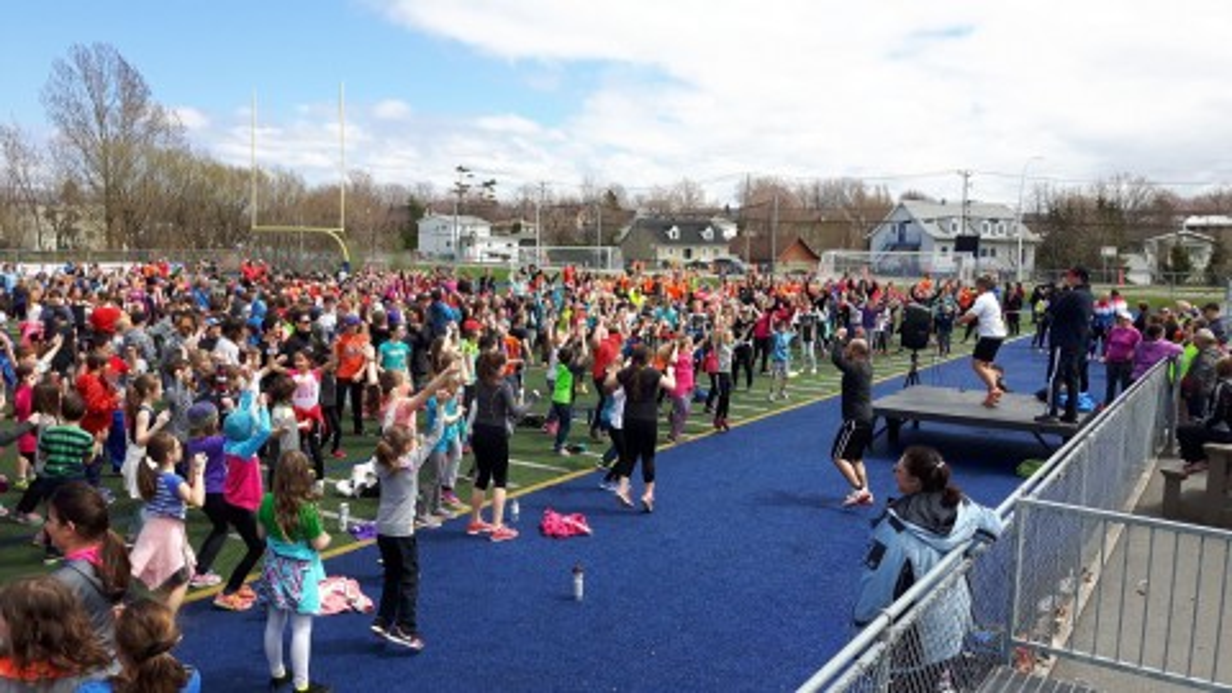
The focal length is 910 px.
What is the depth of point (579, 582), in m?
7.324
